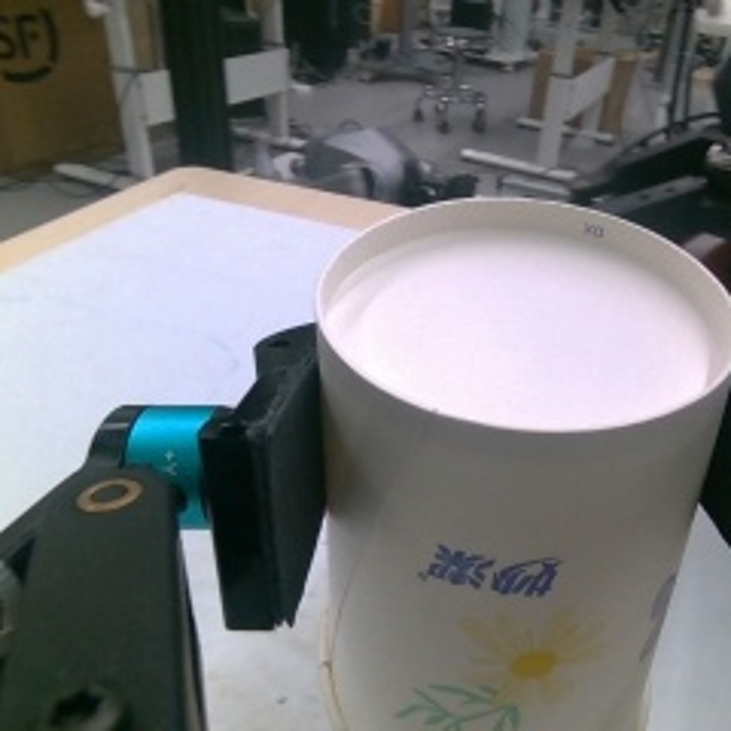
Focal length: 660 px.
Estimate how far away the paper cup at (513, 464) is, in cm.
8.6
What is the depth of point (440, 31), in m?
3.871
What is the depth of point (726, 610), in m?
0.270
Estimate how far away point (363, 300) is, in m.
0.091
